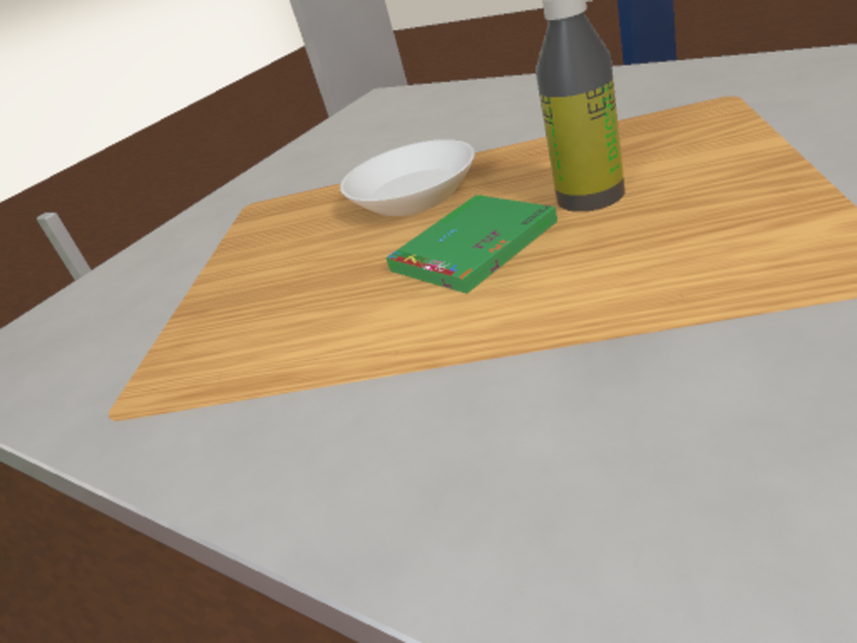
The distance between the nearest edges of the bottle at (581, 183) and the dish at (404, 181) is 3.3 in.
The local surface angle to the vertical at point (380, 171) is 41 deg.
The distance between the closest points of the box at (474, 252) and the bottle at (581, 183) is 0.7 in.
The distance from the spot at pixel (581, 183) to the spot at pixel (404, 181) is 8.3 in.
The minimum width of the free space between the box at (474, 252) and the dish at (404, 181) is 1.0 in.
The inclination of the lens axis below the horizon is 32 deg.
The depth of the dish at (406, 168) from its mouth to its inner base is 0.9 in.
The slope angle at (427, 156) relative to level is 49 deg.
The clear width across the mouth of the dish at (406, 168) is 5.0 in.
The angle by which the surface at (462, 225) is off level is 0 deg.
